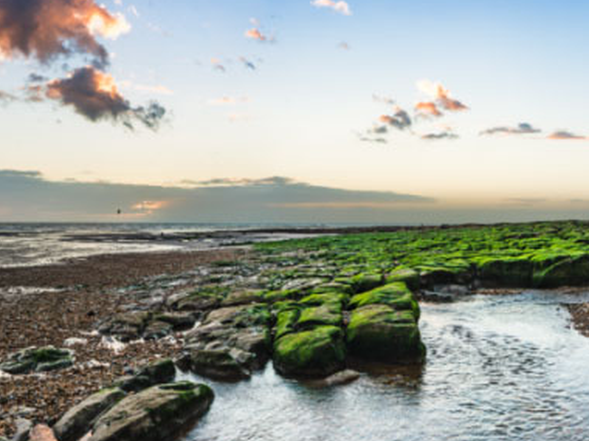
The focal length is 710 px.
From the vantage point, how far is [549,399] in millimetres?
7922

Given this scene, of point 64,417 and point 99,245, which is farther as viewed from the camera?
point 99,245

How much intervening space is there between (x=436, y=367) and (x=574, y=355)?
2158 millimetres

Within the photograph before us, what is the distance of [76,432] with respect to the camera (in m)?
7.88

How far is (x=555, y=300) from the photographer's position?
1592cm

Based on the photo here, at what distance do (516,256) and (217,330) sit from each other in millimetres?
12260

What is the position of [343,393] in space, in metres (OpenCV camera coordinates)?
(0.70, 2.21, 9.03)

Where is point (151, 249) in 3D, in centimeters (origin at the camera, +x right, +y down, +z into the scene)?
(-854, 192, 4815)

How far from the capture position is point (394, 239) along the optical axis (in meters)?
49.7

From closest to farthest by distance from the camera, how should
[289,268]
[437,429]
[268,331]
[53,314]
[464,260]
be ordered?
[437,429]
[268,331]
[53,314]
[464,260]
[289,268]

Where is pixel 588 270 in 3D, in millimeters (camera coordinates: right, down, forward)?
(8525, 1441, 19081)

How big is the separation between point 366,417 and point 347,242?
41.5m

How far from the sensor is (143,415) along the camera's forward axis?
751 centimetres

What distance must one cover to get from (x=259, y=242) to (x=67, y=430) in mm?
52457

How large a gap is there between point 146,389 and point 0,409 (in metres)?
1.56

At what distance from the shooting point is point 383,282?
684 inches

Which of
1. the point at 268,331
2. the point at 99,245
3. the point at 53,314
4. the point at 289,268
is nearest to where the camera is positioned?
the point at 268,331

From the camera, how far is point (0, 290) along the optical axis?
879 inches

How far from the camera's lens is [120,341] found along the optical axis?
13.3m

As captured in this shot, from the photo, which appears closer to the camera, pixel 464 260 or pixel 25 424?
pixel 25 424

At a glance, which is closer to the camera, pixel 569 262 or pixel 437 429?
pixel 437 429

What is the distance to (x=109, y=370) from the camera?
424 inches

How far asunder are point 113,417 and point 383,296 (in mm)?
6704
